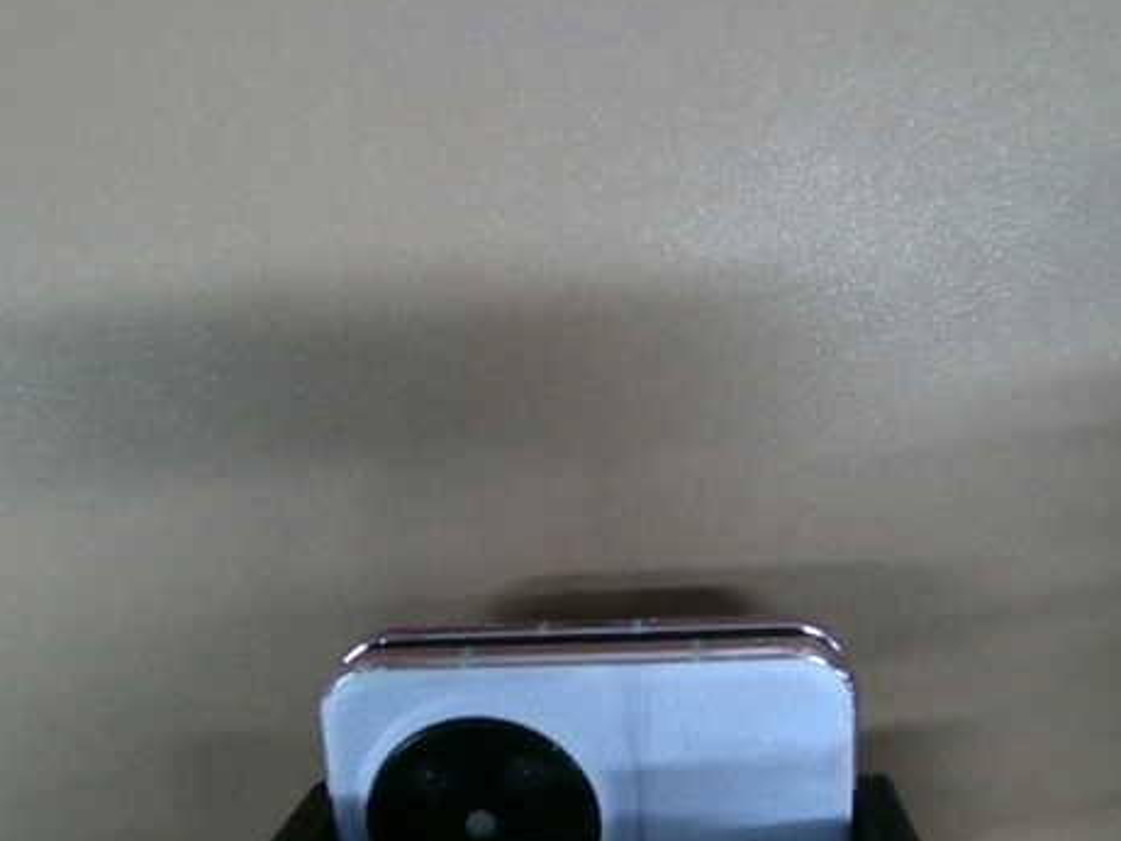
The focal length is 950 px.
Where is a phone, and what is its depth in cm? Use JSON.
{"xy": [590, 812], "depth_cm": 13.3}
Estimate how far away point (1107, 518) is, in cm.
16.0
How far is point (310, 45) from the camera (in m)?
0.146
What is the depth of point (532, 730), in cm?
13.2
